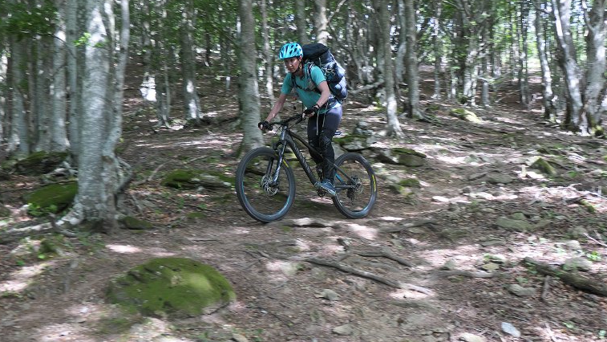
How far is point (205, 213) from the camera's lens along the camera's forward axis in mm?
7501

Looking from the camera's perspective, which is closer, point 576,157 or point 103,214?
point 103,214

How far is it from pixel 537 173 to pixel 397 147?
3142 millimetres

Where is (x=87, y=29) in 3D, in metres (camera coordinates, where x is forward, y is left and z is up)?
(5.90, 2.42, 1.59)

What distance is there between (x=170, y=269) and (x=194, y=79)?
618 inches

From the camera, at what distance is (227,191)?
8.36 m

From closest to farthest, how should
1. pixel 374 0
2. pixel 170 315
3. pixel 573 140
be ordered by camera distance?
1. pixel 170 315
2. pixel 573 140
3. pixel 374 0

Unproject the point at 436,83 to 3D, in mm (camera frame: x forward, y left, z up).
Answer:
(26724, -6987, 4603)

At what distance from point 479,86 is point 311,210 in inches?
1366

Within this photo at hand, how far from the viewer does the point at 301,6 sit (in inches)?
593

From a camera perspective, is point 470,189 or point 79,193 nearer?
point 79,193

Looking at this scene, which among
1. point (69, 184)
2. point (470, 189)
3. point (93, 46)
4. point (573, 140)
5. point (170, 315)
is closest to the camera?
point (170, 315)

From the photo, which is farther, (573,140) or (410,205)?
(573,140)

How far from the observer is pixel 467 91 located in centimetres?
2535

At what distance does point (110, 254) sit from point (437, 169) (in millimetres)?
7642

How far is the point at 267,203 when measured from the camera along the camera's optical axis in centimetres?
747

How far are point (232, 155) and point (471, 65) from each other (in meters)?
18.1

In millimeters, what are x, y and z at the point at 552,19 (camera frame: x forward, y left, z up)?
(18715, -9259, 5610)

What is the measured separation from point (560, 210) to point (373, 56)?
2139cm

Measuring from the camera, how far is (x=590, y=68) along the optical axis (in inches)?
614

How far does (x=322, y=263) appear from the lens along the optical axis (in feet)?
18.3

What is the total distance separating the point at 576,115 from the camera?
16658mm

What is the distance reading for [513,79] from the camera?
140 ft
